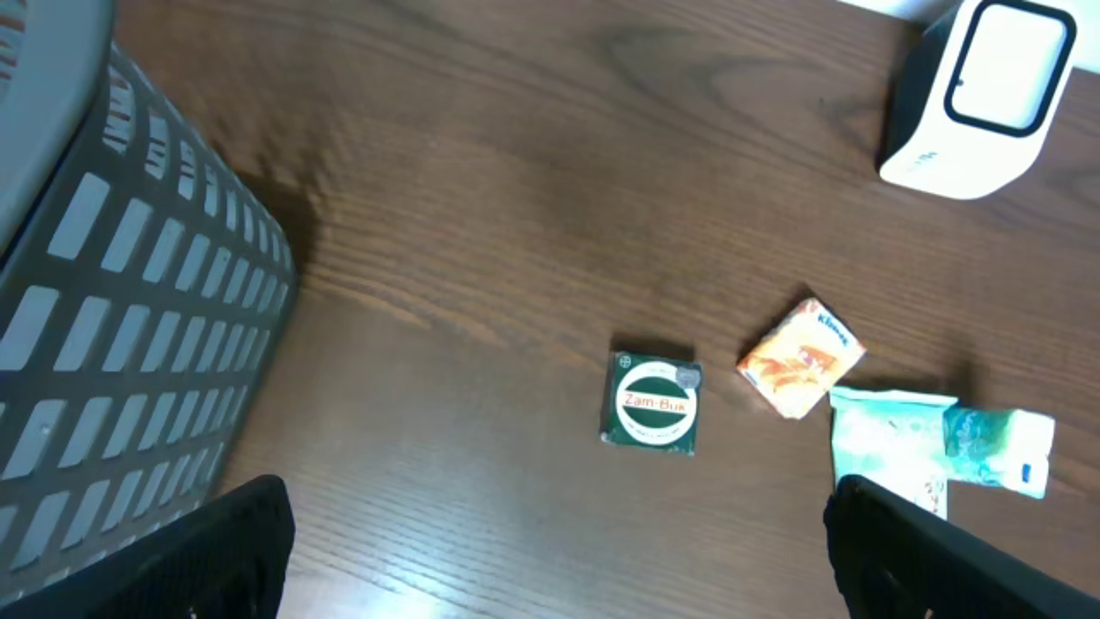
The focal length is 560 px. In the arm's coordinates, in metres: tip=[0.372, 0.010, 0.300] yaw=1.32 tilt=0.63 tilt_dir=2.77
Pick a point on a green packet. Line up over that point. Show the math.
Green packet: pixel (911, 429)
Spot straight below the gripper: (514, 429)
Error right in the image ≈ 0.276 m
Error up in the image ≈ 0.002 m
Image right, in the arm's axes = (cos(yaw), sin(yaw)) = (cos(1.32), sin(1.32)) = (0.248, 0.969)
Image up, in the arm's axes = (-sin(yaw), cos(yaw)) = (-0.969, 0.248)
Move = error right × image right + error up × image up = 0.276 × (0.248, 0.969) + 0.002 × (-0.969, 0.248) = (0.067, 0.268) m
Goal = tip + move = (0.372, 0.010) + (0.067, 0.268) = (0.439, 0.278) m
Length of the move = √(0.067² + 0.268²) = 0.276 m
Already lined up (within 0.02 m)? 0.276 ≥ 0.02, so no
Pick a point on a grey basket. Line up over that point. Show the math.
Grey basket: pixel (146, 267)
Spot straight below the gripper: (514, 429)
Error right in the image ≈ -0.144 m
Error up in the image ≈ 0.068 m
Image right, in the arm's axes = (cos(yaw), sin(yaw)) = (cos(1.32), sin(1.32)) = (0.248, 0.969)
Image up, in the arm's axes = (-sin(yaw), cos(yaw)) = (-0.969, 0.248)
Move = error right × image right + error up × image up = -0.144 × (0.248, 0.969) + 0.068 × (-0.969, 0.248) = (-0.102, -0.123) m
Goal = tip + move = (0.372, 0.010) + (-0.102, -0.123) = (0.270, -0.113) m
Length of the move = √((-0.102)² + (-0.123)²) = 0.160 m
Already lined up (within 0.02 m)? 0.160 ≥ 0.02, so no
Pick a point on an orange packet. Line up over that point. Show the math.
Orange packet: pixel (808, 353)
Spot straight below the gripper: (514, 429)
Error right in the image ≈ 0.204 m
Error up in the image ≈ 0.053 m
Image right, in the arm's axes = (cos(yaw), sin(yaw)) = (cos(1.32), sin(1.32)) = (0.248, 0.969)
Image up, in the arm's axes = (-sin(yaw), cos(yaw)) = (-0.969, 0.248)
Move = error right × image right + error up × image up = 0.204 × (0.248, 0.969) + 0.053 × (-0.969, 0.248) = (-0.001, 0.211) m
Goal = tip + move = (0.372, 0.010) + (-0.001, 0.211) = (0.371, 0.221) m
Length of the move = √((-0.001)² + 0.211²) = 0.211 m
Already lined up (within 0.02 m)? 0.211 ≥ 0.02, so no
